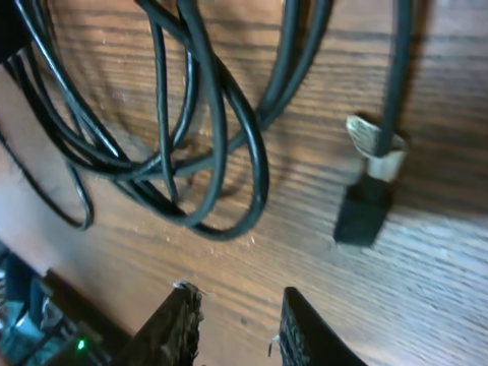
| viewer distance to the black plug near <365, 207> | 91 mm. |
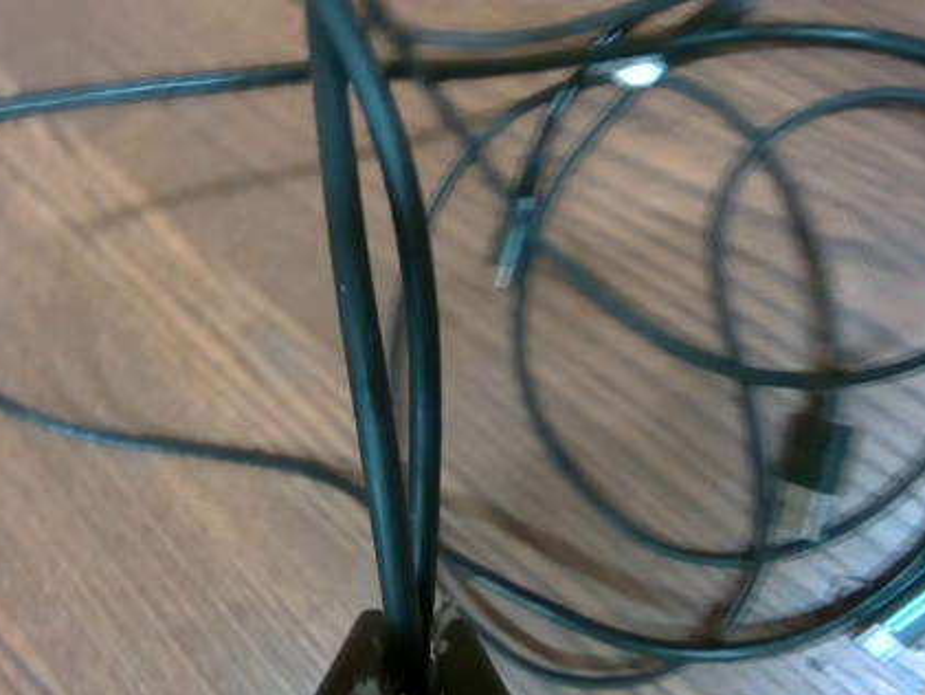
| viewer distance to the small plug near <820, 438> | 183 mm. |
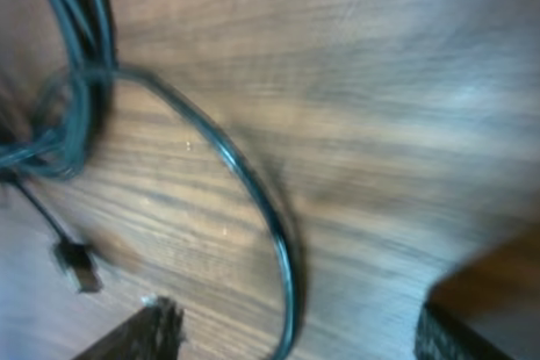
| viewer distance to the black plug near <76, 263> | 165 mm. |
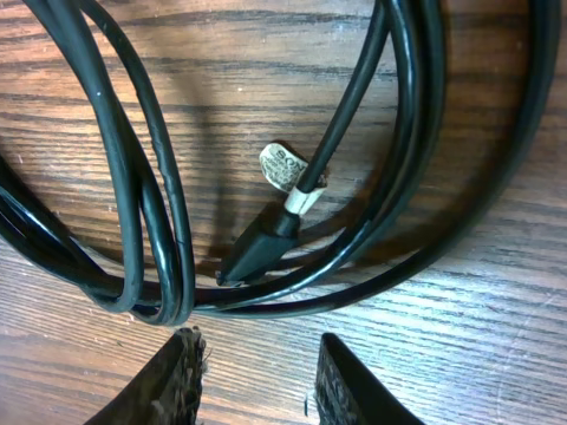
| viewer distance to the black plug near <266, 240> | 96 mm. |
